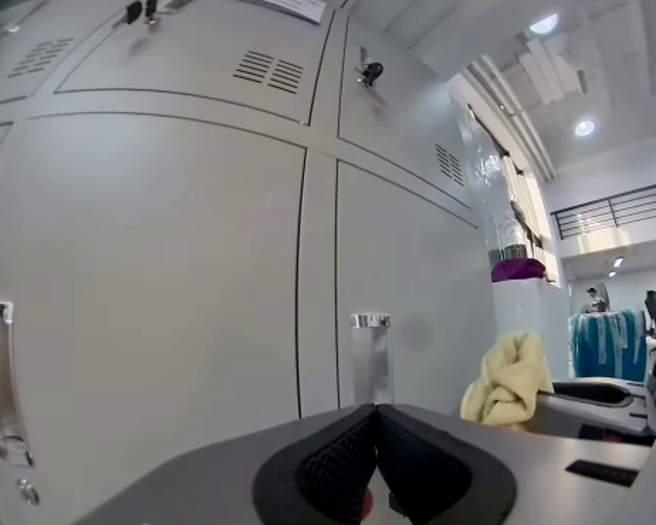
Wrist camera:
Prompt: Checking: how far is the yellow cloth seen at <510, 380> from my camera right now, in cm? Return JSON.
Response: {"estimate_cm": 9.4}

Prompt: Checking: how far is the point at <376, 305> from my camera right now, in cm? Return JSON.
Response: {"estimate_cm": 18.1}

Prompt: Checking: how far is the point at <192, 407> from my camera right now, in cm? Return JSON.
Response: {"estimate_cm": 10.5}

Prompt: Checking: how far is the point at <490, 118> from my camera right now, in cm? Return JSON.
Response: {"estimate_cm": 309.8}

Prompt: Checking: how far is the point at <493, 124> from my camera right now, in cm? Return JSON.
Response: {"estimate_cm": 318.3}

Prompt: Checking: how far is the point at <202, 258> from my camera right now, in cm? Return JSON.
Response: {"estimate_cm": 13.3}

